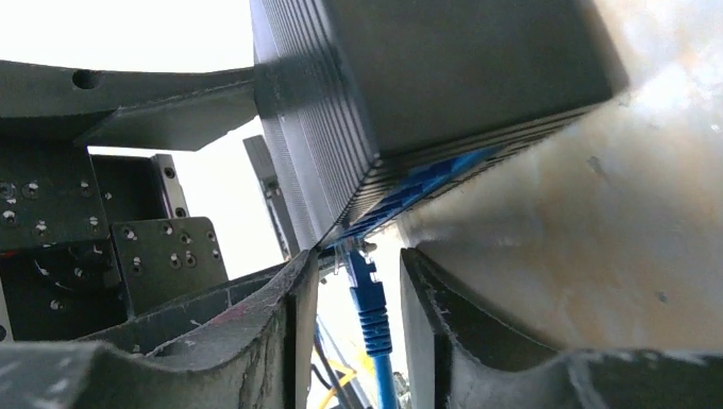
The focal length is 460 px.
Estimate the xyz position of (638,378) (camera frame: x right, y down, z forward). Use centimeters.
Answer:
(2.0, 1.3, 3.3)

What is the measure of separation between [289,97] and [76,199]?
111mm

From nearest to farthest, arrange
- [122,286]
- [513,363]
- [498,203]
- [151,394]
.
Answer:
1. [151,394]
2. [513,363]
3. [498,203]
4. [122,286]

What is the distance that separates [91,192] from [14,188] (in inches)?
0.97

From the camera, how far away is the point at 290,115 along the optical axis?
10.9cm

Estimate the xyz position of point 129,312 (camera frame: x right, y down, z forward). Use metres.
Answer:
(-0.088, 0.041, 0.176)

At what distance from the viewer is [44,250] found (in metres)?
0.161

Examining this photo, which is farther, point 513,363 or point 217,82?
point 217,82

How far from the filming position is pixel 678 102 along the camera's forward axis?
4.5 cm

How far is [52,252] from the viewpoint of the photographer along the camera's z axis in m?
0.171

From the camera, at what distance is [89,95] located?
0.517 feet

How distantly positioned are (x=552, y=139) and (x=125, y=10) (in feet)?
2.800

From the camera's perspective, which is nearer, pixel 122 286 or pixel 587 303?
pixel 587 303

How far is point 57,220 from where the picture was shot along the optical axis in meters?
0.160

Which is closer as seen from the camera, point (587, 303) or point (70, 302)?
point (587, 303)

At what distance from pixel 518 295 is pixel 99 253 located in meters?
0.162

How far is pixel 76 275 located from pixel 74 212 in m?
0.026

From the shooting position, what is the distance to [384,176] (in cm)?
5.8

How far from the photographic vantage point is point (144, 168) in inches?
8.37

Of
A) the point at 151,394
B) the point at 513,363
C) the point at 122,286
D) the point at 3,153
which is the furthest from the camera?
the point at 122,286

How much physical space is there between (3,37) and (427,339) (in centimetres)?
88.1

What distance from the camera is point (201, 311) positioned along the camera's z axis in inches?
6.07

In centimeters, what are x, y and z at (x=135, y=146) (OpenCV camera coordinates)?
(-9.3, -2.4, 18.9)
